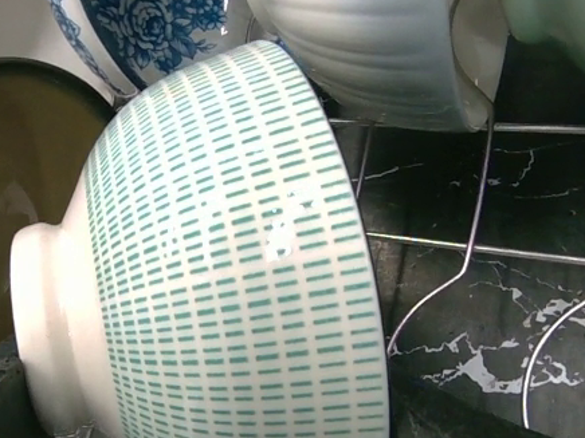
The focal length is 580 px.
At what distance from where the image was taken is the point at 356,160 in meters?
0.26

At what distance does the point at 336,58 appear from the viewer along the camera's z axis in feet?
0.50

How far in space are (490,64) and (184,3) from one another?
12.4 centimetres

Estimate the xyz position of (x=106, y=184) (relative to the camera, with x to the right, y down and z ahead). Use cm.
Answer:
(-3.3, -0.6, 10.1)

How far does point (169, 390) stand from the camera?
90mm

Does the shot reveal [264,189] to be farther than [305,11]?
No

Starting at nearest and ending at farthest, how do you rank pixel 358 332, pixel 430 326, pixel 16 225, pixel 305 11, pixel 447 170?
pixel 358 332 < pixel 305 11 < pixel 16 225 < pixel 430 326 < pixel 447 170

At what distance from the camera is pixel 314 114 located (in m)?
0.09

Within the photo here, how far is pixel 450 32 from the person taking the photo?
135 mm

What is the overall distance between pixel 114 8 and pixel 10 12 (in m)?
0.04

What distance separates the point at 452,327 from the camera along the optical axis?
21.9 centimetres

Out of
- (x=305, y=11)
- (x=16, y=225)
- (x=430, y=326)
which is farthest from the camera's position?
(x=430, y=326)

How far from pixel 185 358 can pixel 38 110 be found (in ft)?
0.39

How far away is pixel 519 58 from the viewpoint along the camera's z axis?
25.0 centimetres

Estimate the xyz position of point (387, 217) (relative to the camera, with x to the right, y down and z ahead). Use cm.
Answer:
(3.7, 0.0, 24.2)

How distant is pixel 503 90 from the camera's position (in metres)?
0.25

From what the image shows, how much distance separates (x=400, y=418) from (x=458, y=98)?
0.289 feet

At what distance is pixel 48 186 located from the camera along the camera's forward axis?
0.603ft

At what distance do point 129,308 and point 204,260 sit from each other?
17 mm

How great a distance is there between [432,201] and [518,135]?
0.04m

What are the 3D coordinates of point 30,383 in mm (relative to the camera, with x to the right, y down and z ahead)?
(-49, 31, 100)

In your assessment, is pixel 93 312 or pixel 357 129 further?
pixel 357 129

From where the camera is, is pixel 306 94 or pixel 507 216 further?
pixel 507 216
